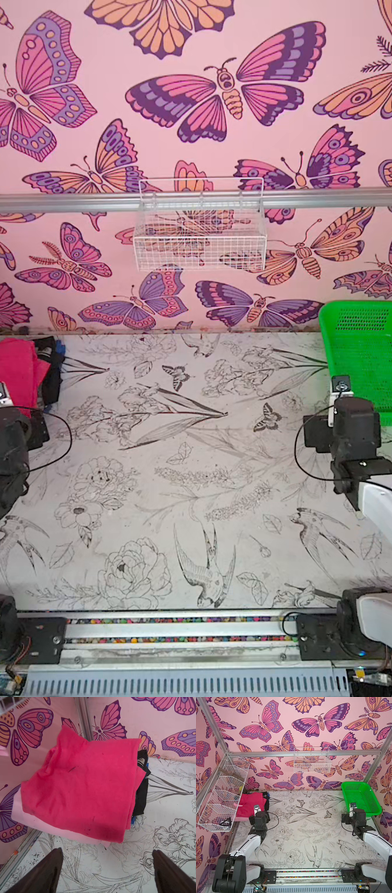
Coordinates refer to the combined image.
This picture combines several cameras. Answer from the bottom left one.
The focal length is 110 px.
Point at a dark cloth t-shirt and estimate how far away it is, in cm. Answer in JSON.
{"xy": [141, 796], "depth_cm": 27.7}
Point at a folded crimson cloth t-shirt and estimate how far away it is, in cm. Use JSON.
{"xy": [84, 785], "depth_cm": 22.4}
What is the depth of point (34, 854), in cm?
24.6
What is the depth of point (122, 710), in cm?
37.4
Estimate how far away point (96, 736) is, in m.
0.478
